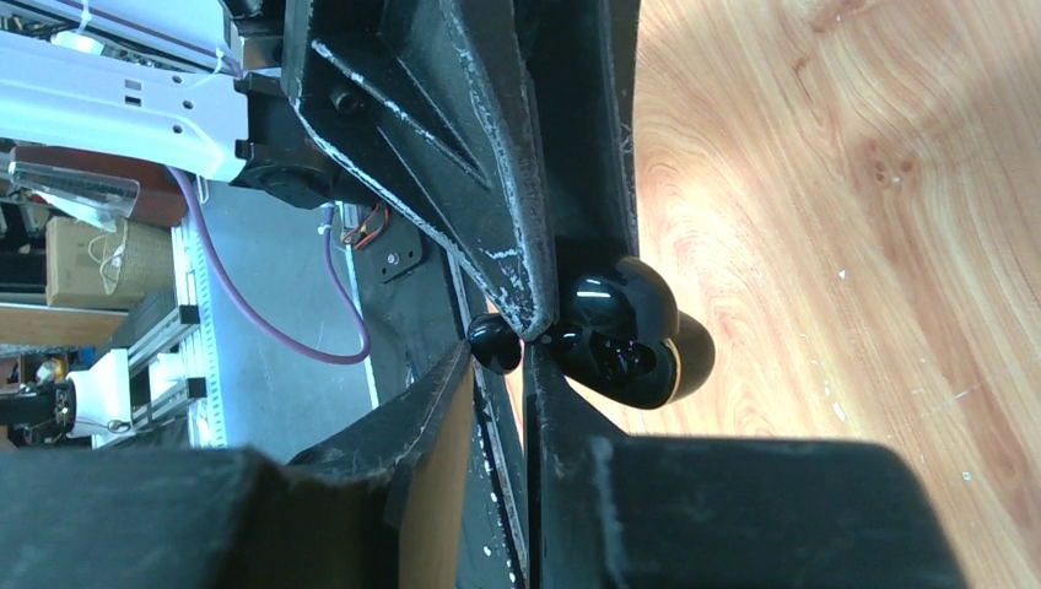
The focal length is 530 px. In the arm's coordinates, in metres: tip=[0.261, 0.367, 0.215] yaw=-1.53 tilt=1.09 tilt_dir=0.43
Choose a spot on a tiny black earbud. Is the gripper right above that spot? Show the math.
Tiny black earbud: pixel (492, 340)
Where the gripper would land: (710, 344)
Error right in the picture ≈ 0.007 m, after correcting for the viewing angle (in raw pixels, the point is left of the landing spot)
Error up in the picture ≈ 0.004 m
Picture right, in the arm's axes = (cos(yaw), sin(yaw)) = (cos(-1.53), sin(-1.53)) = (0.041, -0.999)
Picture up, in the arm's axes = (-sin(yaw), cos(yaw)) = (0.999, 0.041)
Move = error right · picture right + error up · picture up = 0.007 · (0.041, -0.999) + 0.004 · (0.999, 0.041) = (0.004, -0.007) m
Target = tip + move = (0.261, 0.367) + (0.004, -0.007) = (0.265, 0.360) m
Length of the move = √(0.004² + (-0.007)²) = 0.008 m
Lined up (within 0.02 m)? 0.008 < 0.02, so yes
